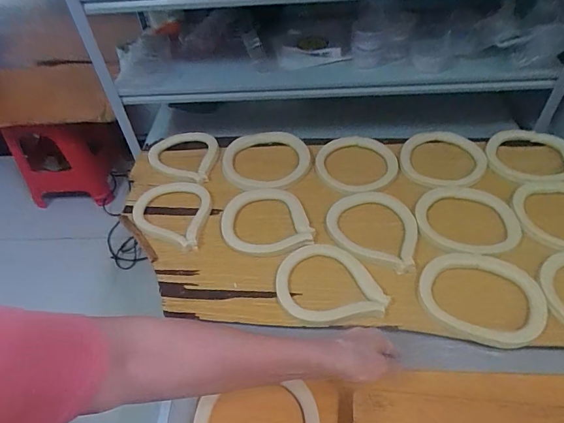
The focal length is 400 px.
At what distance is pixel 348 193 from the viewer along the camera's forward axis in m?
0.79

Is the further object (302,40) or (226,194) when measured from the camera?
(302,40)

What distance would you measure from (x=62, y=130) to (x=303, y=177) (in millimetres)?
1878

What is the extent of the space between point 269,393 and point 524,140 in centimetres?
75.7

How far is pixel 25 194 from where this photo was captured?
7.236ft

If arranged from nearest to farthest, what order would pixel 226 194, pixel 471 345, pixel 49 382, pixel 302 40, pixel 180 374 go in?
pixel 49 382
pixel 180 374
pixel 471 345
pixel 226 194
pixel 302 40

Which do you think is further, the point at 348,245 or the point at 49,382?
the point at 348,245

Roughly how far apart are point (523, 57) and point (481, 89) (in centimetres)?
16.0

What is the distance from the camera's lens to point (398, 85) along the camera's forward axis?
1.47 m

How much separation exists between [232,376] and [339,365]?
0.388ft

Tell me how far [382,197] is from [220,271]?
12.91 inches

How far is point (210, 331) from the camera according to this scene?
394 millimetres

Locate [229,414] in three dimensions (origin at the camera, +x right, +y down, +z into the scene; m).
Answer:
(-0.067, 0.260, 0.516)

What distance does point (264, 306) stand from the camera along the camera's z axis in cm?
62.9

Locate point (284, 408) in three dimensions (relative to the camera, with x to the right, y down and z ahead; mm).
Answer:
(4, 251, 513)

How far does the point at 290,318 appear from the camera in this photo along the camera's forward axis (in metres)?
0.61

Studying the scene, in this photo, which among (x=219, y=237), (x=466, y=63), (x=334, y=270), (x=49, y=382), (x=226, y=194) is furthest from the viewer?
(x=466, y=63)

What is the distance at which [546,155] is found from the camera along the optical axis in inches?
33.84

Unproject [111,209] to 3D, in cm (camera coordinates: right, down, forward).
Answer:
(-90.8, -0.9, 213.9)

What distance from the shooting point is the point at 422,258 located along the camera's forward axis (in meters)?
0.67

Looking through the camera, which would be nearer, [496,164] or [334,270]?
[334,270]

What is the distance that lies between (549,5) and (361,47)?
0.67m

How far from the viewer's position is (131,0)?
4.533 feet
